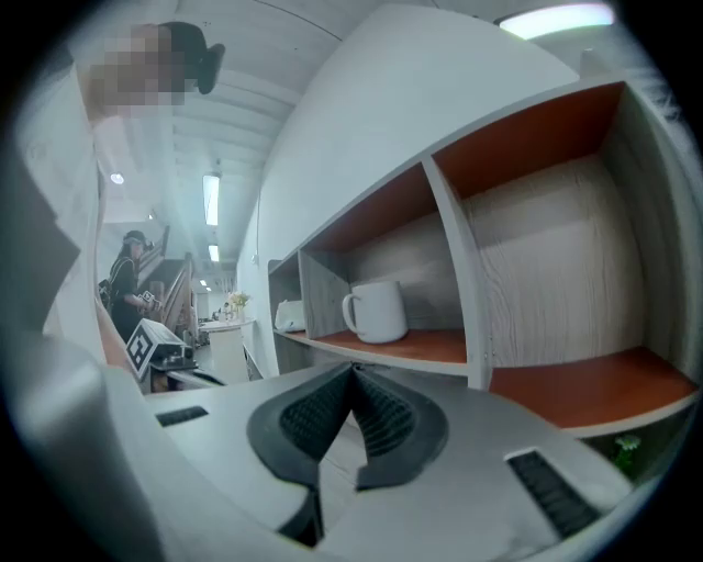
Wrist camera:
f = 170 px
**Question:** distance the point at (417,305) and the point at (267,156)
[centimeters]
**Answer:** approx. 220.2 centimetres

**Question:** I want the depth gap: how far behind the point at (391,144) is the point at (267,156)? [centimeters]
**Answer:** approx. 120.4 centimetres

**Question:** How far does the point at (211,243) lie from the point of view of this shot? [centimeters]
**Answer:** approx. 290.3 centimetres

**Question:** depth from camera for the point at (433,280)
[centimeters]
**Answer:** approx. 26.9 centimetres

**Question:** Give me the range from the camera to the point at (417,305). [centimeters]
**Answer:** approx. 29.1 centimetres

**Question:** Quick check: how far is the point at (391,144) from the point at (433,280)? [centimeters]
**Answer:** approx. 33.3 centimetres

